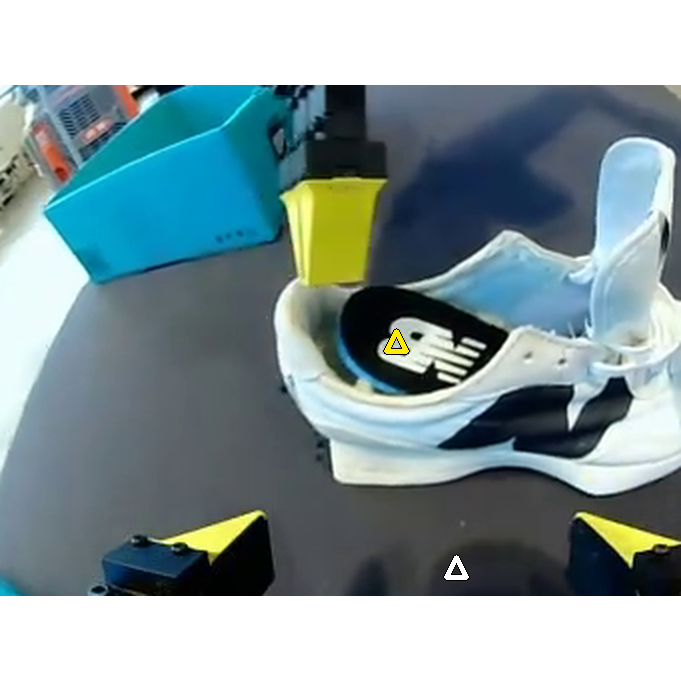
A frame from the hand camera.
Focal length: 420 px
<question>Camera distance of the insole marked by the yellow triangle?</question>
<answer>19.9 cm</answer>
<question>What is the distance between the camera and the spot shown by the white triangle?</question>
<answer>20.1 cm</answer>
